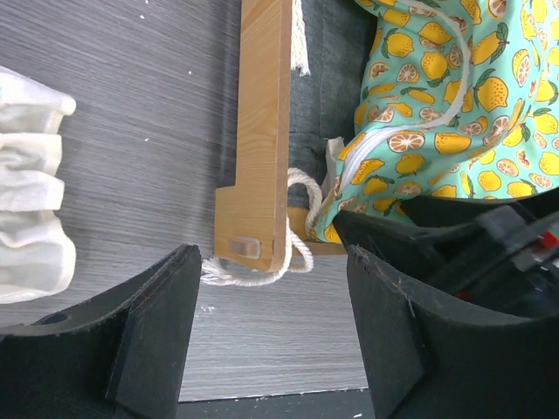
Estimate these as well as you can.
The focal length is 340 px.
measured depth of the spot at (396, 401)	9 cm
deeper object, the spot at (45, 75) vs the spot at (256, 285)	The spot at (256, 285)
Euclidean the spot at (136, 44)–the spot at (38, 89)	9 cm
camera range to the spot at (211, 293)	31 cm
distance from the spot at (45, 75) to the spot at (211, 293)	22 cm
